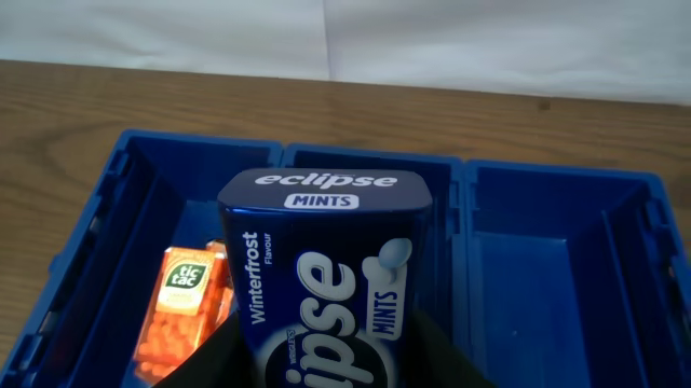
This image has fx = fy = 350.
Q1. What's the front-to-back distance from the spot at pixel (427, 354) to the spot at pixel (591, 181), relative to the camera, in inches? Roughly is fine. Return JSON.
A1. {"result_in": 5}

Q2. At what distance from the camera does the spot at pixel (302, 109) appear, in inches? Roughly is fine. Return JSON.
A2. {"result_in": 13}

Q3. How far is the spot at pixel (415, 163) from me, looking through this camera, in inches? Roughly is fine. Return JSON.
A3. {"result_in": 8}

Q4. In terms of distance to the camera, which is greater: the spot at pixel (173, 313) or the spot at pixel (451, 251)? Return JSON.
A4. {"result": "spot at pixel (173, 313)"}

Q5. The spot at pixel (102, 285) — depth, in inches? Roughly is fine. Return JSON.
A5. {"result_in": 8}

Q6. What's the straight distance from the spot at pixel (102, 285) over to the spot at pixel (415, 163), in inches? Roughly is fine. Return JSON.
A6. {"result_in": 7}

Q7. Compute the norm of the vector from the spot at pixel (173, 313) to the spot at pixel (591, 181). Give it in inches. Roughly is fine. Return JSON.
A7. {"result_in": 9}

